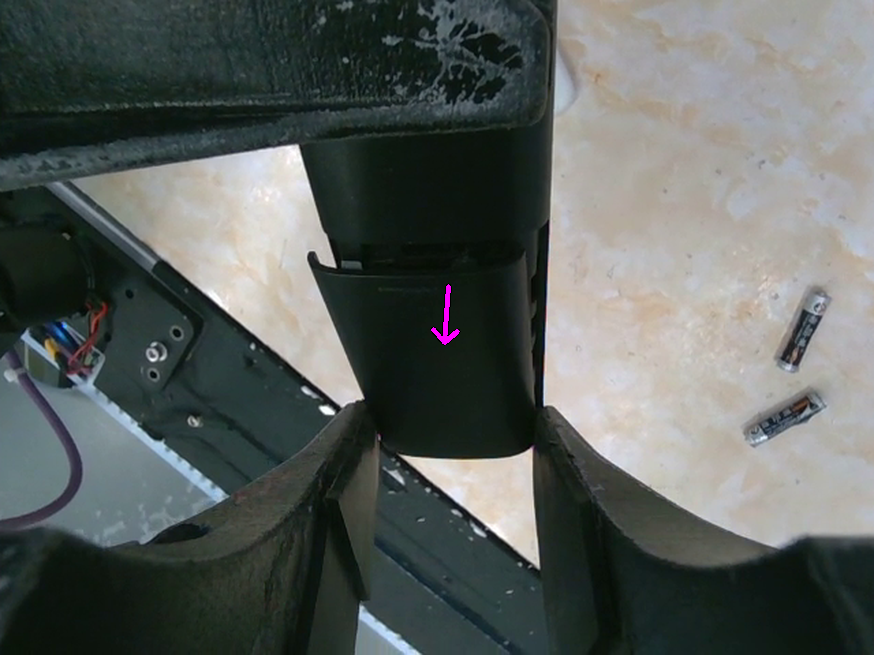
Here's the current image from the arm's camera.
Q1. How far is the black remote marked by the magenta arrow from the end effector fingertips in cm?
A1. Approximately 4 cm

